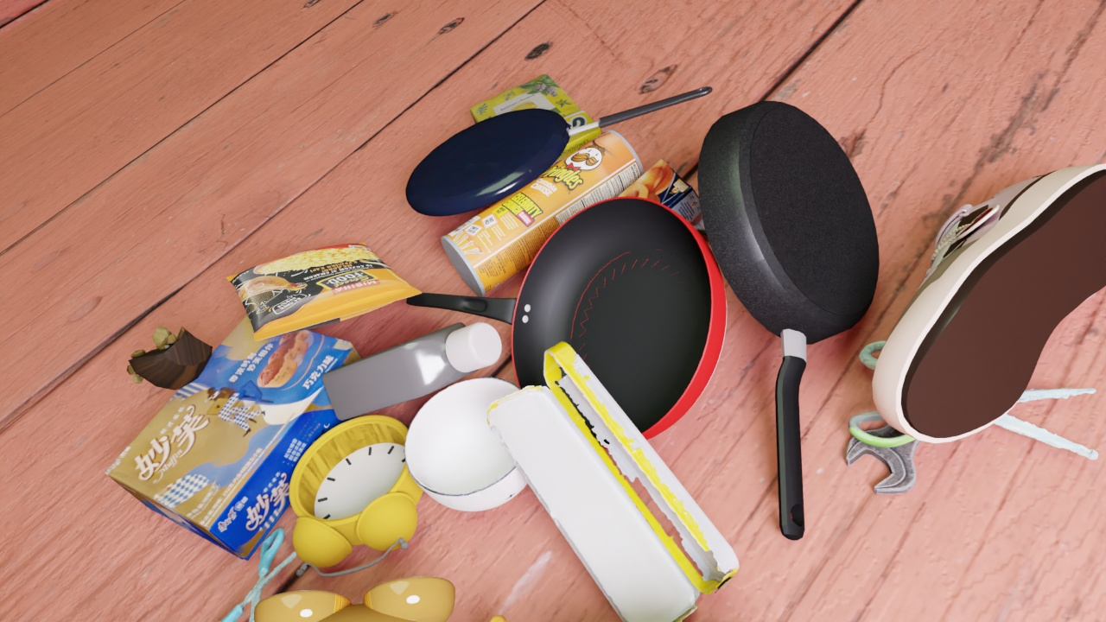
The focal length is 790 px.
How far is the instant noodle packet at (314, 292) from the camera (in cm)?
83.9
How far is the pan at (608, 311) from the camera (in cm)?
71.0
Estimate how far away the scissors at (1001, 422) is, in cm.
58.3
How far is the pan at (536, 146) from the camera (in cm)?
86.4
